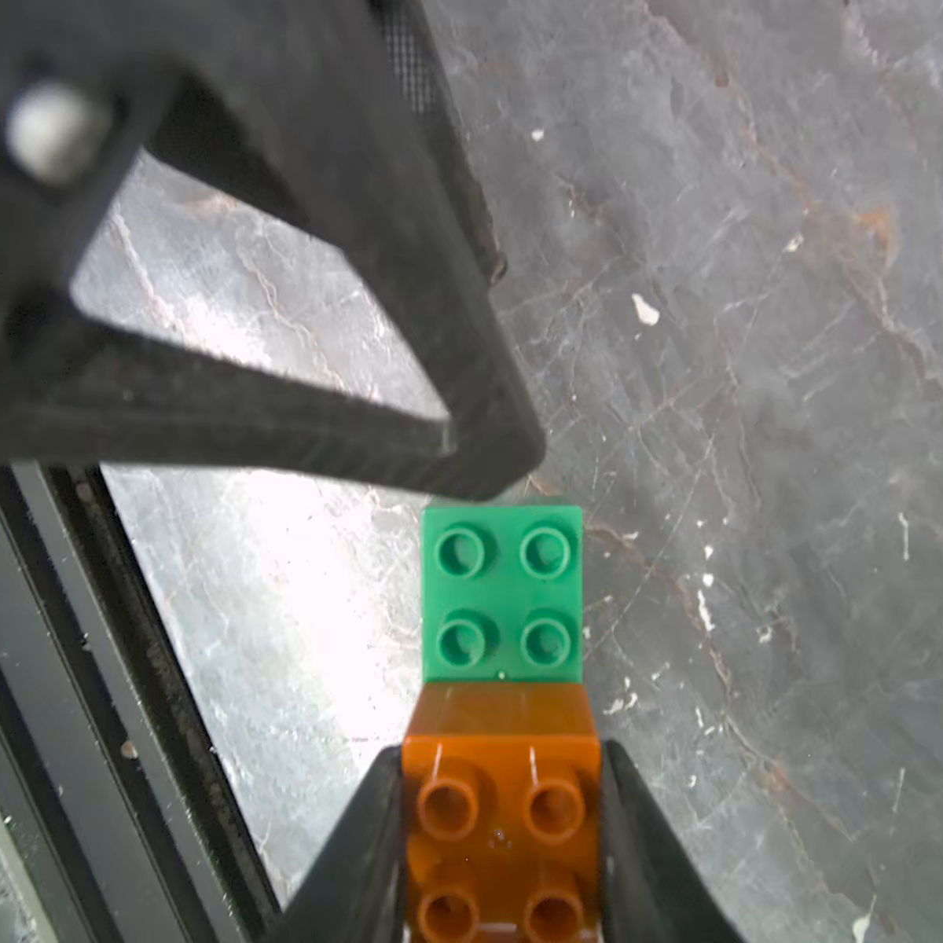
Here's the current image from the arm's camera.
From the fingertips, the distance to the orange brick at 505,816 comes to 12 millimeters.
